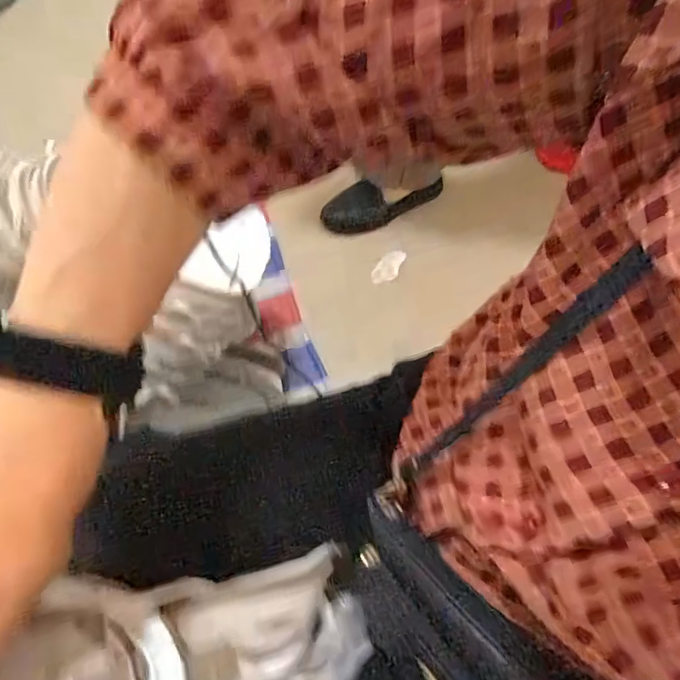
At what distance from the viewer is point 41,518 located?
19.9cm

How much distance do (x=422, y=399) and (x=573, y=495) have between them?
15.3 centimetres

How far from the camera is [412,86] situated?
0.681 feet

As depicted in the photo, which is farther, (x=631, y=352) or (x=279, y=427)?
(x=279, y=427)

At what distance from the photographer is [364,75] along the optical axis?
202 mm

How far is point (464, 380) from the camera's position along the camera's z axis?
1.131 ft

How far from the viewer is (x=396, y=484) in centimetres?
35.3

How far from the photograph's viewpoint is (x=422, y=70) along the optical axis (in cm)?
20.3

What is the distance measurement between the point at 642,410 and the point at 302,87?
205 mm

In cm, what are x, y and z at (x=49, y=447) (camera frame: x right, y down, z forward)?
(-11.3, 4.2, 19.6)

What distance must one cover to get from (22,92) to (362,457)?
1.31 metres

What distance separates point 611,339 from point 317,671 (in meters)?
0.30

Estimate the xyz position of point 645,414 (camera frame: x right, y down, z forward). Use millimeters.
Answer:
(141, 34, 233)

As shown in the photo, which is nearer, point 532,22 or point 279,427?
point 532,22

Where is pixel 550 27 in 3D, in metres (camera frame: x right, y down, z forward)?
(0.076, -0.113, 0.183)

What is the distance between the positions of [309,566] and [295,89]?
0.968 ft

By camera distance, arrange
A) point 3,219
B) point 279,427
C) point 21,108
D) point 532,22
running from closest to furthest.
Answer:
point 532,22 → point 279,427 → point 3,219 → point 21,108

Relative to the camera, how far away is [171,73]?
0.623ft

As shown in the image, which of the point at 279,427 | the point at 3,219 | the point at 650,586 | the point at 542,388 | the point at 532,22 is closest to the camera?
the point at 532,22

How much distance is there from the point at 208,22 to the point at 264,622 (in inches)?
12.84

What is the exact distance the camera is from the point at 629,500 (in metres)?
0.23

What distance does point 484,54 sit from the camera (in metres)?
0.20

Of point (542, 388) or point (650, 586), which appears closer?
point (650, 586)
